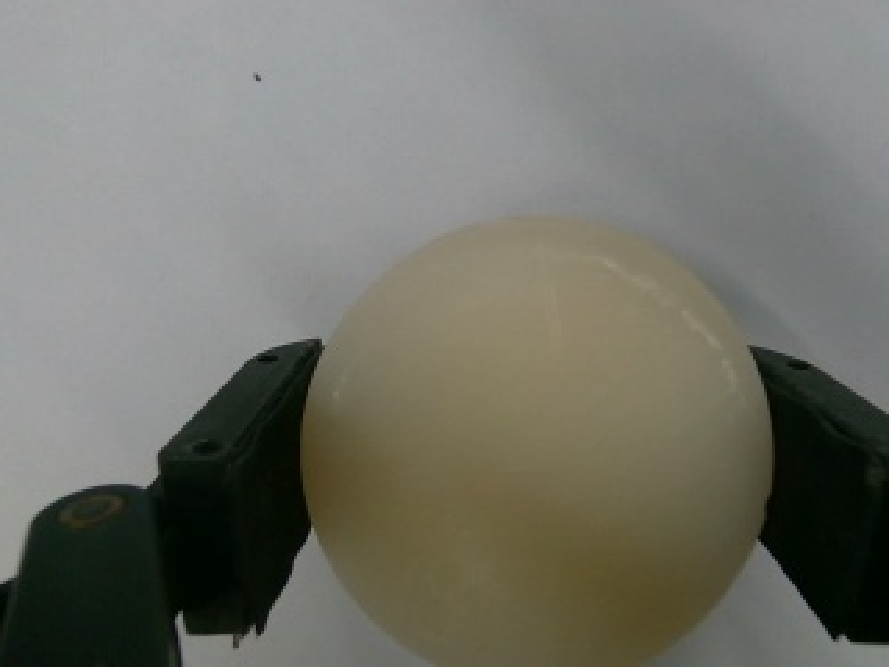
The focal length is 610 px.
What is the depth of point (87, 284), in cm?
12.0
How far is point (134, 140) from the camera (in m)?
0.119
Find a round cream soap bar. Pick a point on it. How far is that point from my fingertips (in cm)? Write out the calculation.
Where the fingertips would meet: pixel (510, 368), depth ≈ 11.2 cm
Round cream soap bar: pixel (534, 451), depth ≈ 7.4 cm
Forward = object depth − fingertip depth = 7.4 − 11.2 = -3.8 cm
Right of the fingertips ≈ 0.0 cm
Down from the fingertips ≈ 0.8 cm
Distance = √(forward² + right² + down²) = √((-3.8)² + 0.0² + 0.8²) = 3.9 cm
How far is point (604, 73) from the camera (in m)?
0.113
